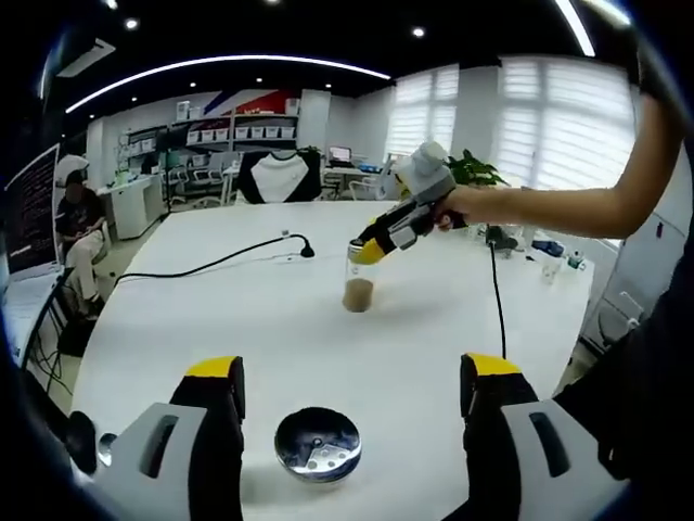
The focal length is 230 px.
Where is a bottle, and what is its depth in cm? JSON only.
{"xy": [358, 297], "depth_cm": 39.7}
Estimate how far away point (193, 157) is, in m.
3.599
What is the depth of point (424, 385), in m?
0.270
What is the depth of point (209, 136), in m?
3.545
